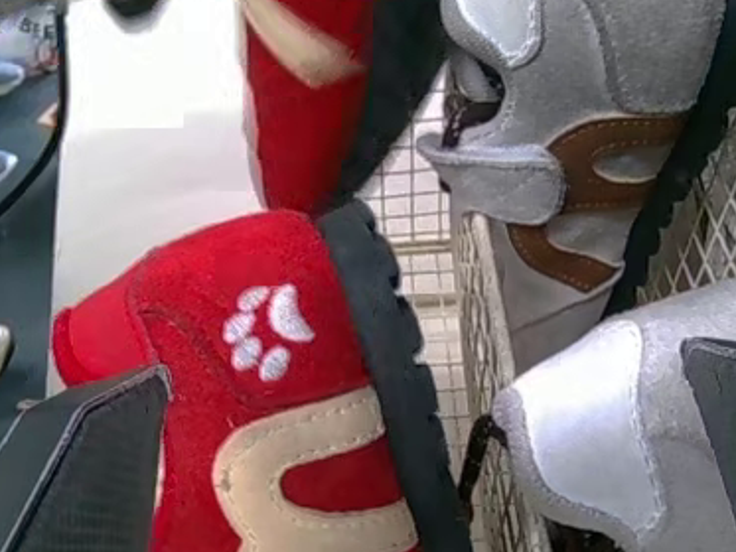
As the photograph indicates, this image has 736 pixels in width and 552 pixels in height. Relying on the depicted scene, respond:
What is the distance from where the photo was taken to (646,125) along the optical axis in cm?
17.2

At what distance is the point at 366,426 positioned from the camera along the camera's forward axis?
0.462ft

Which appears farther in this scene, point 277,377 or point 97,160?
point 97,160

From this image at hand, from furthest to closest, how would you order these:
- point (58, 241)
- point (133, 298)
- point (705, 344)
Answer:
point (58, 241) → point (133, 298) → point (705, 344)

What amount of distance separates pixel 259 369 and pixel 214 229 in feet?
0.11

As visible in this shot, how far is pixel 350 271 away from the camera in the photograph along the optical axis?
14.6 centimetres

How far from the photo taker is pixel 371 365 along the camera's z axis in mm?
142

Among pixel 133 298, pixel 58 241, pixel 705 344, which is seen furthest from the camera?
pixel 58 241

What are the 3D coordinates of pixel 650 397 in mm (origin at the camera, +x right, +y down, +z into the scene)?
(41, 18, 111)

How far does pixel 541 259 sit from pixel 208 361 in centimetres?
10.3

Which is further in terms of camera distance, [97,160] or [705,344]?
[97,160]

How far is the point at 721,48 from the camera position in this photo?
0.16 metres

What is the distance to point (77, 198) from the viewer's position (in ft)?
1.48

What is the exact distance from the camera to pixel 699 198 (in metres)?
0.24

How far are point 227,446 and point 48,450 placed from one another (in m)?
0.07

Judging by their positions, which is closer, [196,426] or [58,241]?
[196,426]

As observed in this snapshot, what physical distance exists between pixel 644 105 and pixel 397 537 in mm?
105

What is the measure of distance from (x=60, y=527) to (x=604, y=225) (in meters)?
0.16

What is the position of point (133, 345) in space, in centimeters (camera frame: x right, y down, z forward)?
(-4.4, 1.3, 14.4)

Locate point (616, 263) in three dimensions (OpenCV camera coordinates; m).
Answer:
(0.067, -0.003, 0.210)

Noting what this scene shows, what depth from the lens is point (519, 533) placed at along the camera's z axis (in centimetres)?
15.4

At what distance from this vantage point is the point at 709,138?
0.18 m

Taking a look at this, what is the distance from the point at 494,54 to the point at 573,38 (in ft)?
0.05
